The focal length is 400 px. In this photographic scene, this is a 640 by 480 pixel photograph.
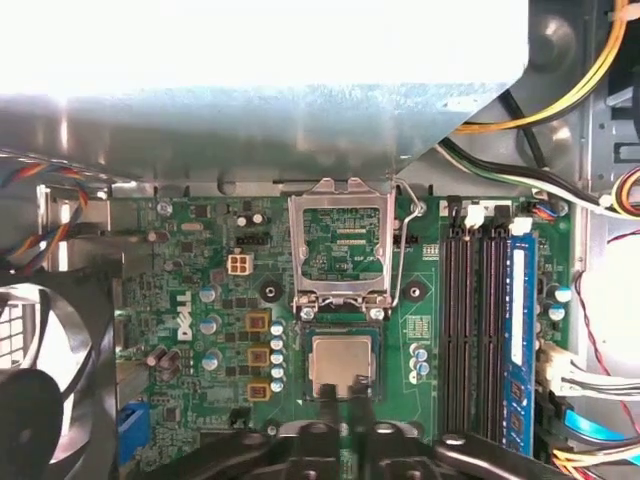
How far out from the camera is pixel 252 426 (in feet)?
0.697

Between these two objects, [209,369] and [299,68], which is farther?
[209,369]

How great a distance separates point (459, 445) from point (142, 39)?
0.357 feet

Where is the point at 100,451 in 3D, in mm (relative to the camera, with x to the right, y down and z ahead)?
(-86, 81, 155)

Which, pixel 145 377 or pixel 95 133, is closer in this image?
pixel 95 133

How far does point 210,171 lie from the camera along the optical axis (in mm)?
175

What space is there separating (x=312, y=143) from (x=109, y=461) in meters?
0.147

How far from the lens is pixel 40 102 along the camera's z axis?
0.077 meters

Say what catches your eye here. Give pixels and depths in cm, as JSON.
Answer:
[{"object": "cpu", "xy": [343, 363], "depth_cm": 20.3}, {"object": "motherboard", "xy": [200, 330], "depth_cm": 21.1}]

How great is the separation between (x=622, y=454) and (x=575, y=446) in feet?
0.067

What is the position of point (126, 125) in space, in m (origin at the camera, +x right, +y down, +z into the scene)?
(-0.046, -0.029, 0.095)

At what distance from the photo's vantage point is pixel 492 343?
20.1 centimetres

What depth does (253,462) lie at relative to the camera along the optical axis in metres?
0.091

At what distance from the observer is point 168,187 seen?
0.218 metres

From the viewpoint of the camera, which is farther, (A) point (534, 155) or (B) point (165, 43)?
(A) point (534, 155)

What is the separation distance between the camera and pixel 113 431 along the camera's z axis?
0.160 meters

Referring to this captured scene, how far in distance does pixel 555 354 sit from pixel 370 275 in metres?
0.095

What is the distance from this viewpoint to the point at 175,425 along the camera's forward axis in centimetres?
21.4
